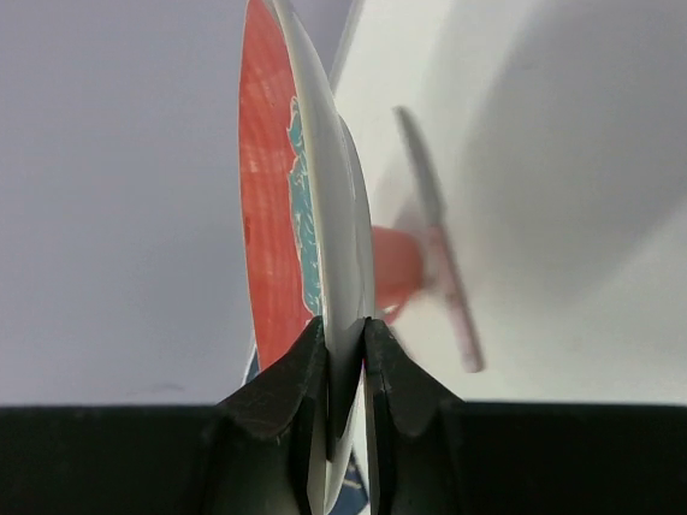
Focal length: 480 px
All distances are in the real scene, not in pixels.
the point at [325, 23] / the point at [667, 129] distance:
15.9 inches.
the point at [117, 271] / the point at [431, 410] distance:
28.4 inches.
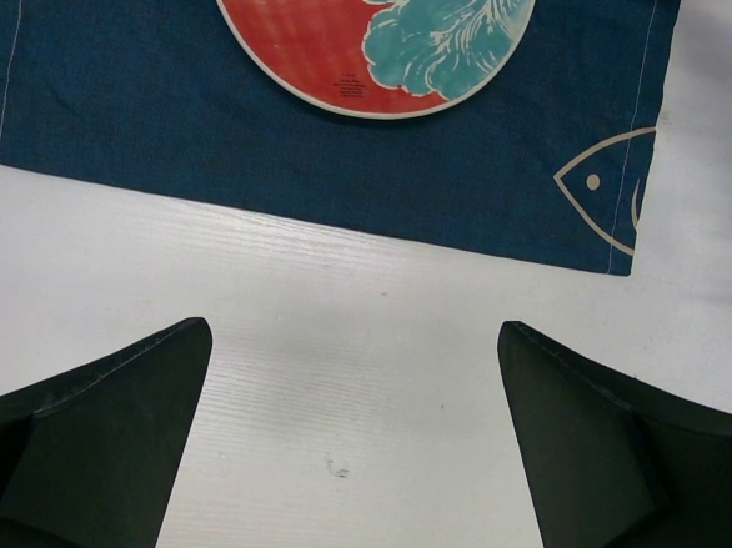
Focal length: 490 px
the point at [230, 489] / the point at [415, 66] distance:
12.2 inches.
the point at [625, 332] / the point at [197, 455] distance:
12.7 inches.
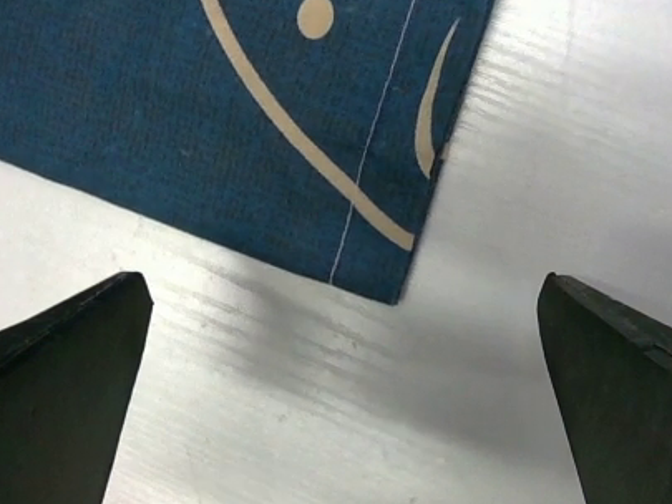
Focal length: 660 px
the point at [206, 55] / the point at [506, 493] distance:
5.5 inches.
the point at [339, 73] / the point at [123, 474] distance:
5.2 inches.
